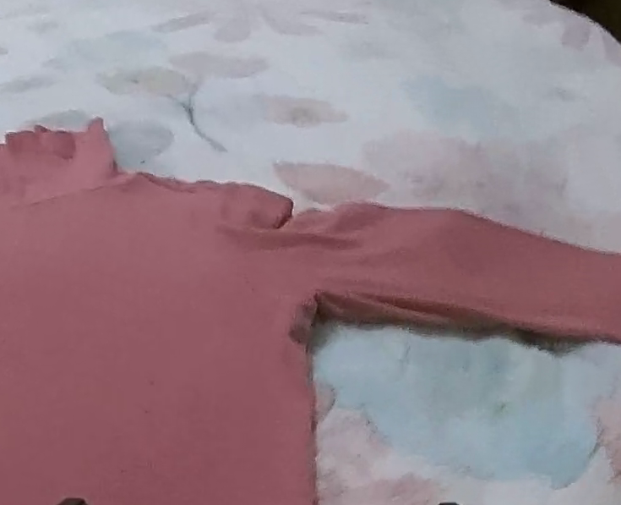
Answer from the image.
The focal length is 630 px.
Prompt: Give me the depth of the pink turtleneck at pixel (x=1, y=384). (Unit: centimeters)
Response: 28 cm

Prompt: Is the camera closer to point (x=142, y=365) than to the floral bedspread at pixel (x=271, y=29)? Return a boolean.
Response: True

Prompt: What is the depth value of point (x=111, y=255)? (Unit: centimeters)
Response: 38 cm

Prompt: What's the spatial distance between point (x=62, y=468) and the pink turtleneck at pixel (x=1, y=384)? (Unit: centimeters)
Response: 6 cm

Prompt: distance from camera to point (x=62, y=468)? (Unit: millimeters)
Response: 241 mm

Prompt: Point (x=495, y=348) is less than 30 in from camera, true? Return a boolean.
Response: True

